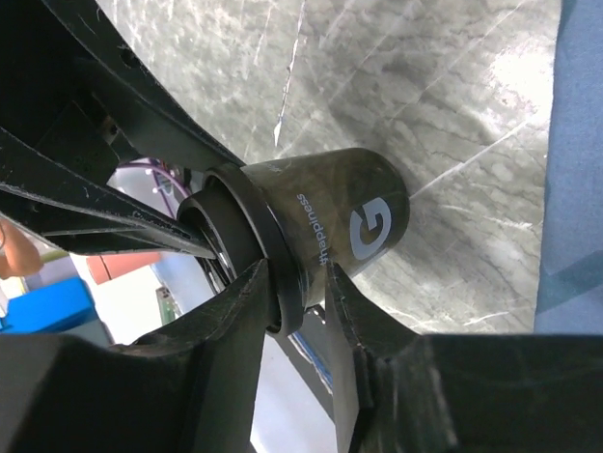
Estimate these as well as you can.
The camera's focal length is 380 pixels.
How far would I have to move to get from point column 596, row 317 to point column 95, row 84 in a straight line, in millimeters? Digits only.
234

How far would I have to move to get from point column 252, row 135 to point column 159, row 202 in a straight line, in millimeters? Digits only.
392

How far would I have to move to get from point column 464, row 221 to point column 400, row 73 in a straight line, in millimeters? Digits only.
82

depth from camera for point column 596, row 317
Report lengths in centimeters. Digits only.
14.2

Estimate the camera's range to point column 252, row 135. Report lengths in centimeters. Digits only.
33.1

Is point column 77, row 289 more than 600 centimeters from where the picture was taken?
No

